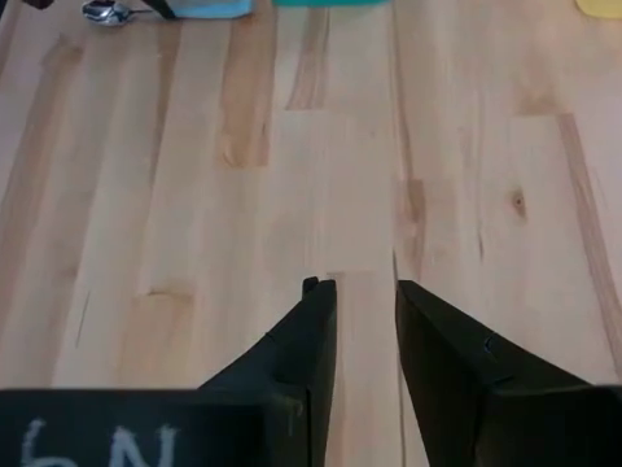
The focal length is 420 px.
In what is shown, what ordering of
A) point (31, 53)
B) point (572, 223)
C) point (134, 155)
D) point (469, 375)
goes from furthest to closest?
point (31, 53) → point (134, 155) → point (572, 223) → point (469, 375)

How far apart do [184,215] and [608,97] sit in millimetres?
313

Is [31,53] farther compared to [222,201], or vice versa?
[31,53]

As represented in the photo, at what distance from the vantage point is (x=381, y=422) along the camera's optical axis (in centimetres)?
23.8

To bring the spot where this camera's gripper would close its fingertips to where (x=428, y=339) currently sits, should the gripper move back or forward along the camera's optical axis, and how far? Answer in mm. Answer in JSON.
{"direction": "back", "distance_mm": 27}

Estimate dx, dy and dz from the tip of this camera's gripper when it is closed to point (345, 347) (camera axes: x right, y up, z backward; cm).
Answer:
(0.4, -5.1, -14.8)

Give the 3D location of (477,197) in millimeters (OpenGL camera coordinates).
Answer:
(111, 24, -275)

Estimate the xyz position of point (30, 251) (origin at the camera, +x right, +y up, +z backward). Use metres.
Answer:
(-0.204, -0.013, -0.317)

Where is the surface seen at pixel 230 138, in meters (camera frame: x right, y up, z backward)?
(-0.061, 0.073, -0.325)

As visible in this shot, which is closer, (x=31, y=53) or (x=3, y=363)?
(x=3, y=363)

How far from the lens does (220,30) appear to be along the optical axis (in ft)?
1.200

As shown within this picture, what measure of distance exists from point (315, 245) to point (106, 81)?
23.9 cm

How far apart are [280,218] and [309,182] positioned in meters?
0.033

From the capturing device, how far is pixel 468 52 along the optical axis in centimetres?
31.7

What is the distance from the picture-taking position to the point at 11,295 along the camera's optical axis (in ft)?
1.007

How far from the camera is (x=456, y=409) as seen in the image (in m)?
0.070

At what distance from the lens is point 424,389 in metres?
0.084

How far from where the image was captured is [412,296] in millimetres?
94

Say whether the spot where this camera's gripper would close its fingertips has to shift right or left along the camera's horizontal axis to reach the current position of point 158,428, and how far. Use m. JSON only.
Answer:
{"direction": "left", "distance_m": 0.029}

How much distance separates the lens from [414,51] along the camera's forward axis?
0.326 meters

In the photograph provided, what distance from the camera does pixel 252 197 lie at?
0.995ft

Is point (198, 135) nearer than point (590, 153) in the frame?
No

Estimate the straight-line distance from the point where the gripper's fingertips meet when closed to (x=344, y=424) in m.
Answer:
0.162

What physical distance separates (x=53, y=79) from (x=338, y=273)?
1.007ft

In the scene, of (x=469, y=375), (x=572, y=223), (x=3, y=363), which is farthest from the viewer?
(x=3, y=363)

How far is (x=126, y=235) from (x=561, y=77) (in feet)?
1.104

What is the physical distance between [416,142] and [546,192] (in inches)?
3.66
